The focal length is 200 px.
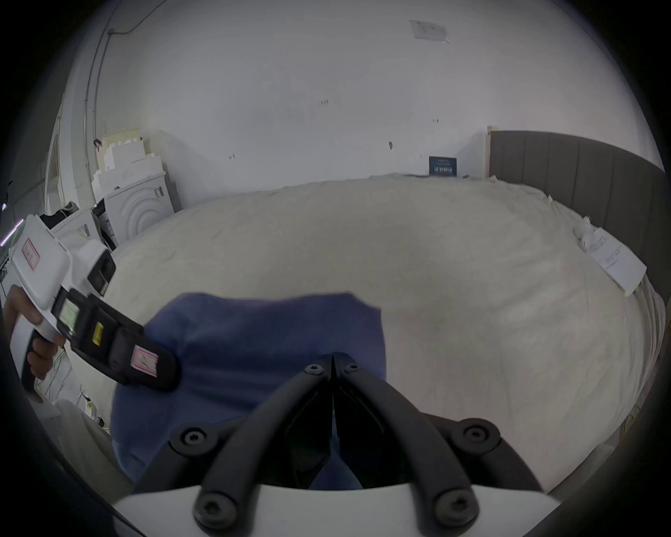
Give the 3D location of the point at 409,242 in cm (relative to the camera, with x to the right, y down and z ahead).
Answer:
(11.7, -4.2, 30.0)

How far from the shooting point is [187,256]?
1.198 feet

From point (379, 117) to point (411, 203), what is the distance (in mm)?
778

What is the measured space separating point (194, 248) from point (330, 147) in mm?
929

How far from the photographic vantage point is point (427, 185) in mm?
641

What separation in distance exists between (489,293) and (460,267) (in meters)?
0.057

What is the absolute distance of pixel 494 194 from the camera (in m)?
0.496

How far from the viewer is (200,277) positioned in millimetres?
283

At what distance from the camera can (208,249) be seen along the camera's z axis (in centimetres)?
37.3

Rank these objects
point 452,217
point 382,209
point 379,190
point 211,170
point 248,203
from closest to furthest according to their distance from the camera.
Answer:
1. point 452,217
2. point 382,209
3. point 379,190
4. point 248,203
5. point 211,170

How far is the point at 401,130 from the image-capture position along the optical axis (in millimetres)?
890

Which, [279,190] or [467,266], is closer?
[467,266]

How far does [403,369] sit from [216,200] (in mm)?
1309

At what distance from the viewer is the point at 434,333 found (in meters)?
0.164

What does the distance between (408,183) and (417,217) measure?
0.399 meters

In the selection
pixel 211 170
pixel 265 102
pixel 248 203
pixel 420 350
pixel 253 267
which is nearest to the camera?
pixel 420 350

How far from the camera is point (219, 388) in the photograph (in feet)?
0.430

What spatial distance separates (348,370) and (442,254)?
24.7cm

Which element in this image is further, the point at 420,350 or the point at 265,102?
the point at 265,102

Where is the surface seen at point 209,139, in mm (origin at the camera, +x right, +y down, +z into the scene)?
(-867, -884, 987)

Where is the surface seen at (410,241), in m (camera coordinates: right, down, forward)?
(0.119, -0.044, 0.304)

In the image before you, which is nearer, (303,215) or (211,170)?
(303,215)

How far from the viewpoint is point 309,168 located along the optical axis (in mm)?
1071
